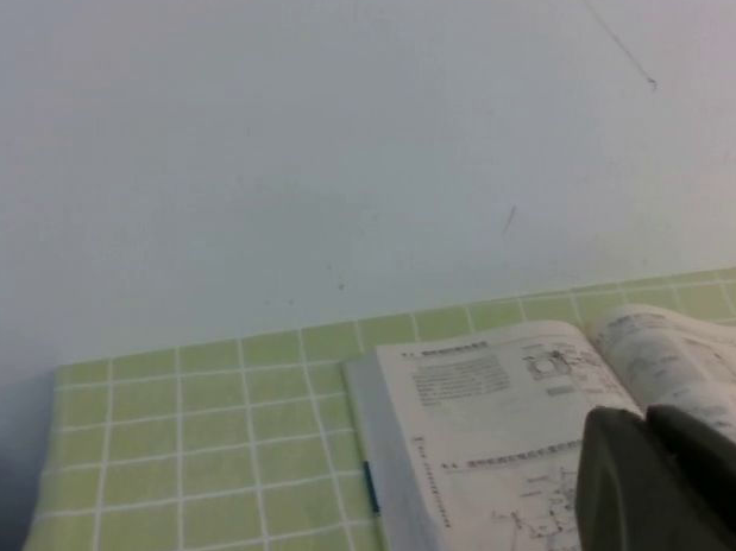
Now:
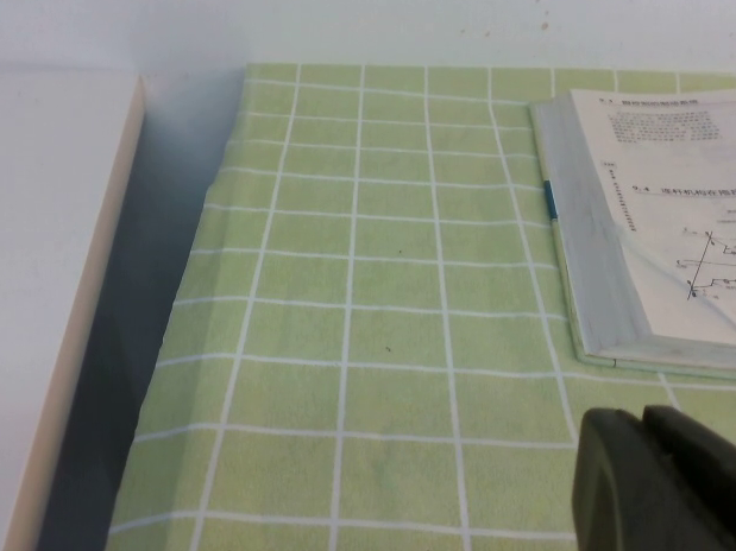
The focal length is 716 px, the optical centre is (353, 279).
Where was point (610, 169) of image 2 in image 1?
[419, 445]
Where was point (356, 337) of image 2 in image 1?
out of view
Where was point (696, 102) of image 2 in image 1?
[485, 344]
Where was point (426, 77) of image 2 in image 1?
[240, 350]
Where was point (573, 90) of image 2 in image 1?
[378, 347]
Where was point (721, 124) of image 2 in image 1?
[509, 368]
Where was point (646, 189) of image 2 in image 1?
[454, 466]
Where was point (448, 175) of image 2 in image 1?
[273, 472]
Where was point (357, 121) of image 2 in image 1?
[176, 418]
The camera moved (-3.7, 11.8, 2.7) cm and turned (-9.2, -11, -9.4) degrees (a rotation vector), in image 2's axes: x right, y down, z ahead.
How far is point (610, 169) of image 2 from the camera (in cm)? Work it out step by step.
Match in image 1: (419, 445)
Lens distortion: small
With the camera's turn undone = (419, 445) rotated by (9.2, 11, 9.4) degrees = (539, 351)
Disparity in y = 351 − 169 = 182 px
Pixels from centre = 351 − 279 = 72 px
Depth = (focal length × move down − pixels from centre × move ahead) / disparity = (716 × 11.8 − 72 × 2.7) / 182 = (8448.8 − 194.4) / 182 = 8254.4 / 182 = 45.4 cm
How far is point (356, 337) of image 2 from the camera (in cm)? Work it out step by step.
Match in image 1: out of view, so can't triangulate
Depth by eye ≈ 35.8 cm
